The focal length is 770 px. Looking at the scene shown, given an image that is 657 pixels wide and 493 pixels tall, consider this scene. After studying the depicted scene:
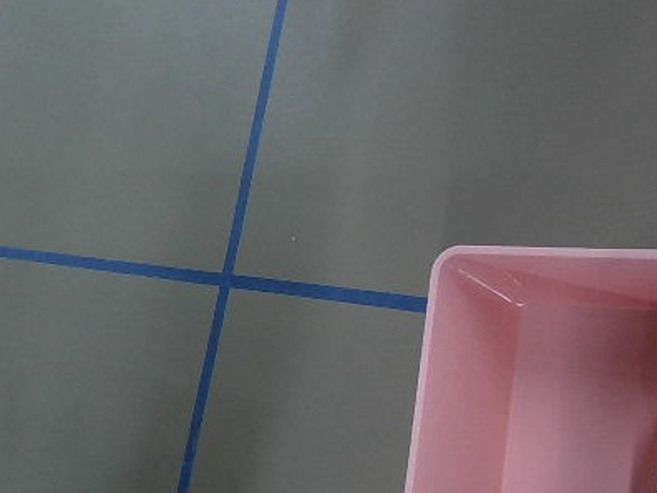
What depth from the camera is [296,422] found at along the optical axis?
0.53m

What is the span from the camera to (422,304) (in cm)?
49.2

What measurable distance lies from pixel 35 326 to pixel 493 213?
1.437ft

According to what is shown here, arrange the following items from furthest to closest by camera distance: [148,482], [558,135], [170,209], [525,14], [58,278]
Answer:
[58,278] → [170,209] → [148,482] → [525,14] → [558,135]

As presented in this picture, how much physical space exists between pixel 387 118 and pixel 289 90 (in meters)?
0.10

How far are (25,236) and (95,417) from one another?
202 mm

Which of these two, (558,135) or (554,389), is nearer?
(554,389)

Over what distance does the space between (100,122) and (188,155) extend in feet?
0.40

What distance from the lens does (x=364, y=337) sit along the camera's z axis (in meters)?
0.51

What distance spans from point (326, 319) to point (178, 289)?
0.14 metres

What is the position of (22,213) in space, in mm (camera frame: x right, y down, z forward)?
(-285, -30, 753)

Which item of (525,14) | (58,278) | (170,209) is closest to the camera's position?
(525,14)

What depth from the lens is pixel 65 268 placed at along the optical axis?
70.0cm

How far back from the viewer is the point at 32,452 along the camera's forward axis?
0.67m

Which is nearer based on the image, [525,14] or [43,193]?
[525,14]

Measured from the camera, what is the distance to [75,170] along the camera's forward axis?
723 mm

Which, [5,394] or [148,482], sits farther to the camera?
[5,394]

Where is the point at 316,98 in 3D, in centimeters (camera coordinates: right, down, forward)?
(-0.9, -11.0, 58.2)

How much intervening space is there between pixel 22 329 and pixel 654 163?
55.7cm

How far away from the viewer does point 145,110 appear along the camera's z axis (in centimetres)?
68.7

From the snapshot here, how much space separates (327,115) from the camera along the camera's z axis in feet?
1.88

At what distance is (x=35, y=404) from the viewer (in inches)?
26.92

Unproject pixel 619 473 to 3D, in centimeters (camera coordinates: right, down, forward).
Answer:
(15.7, 12.3, 39.6)
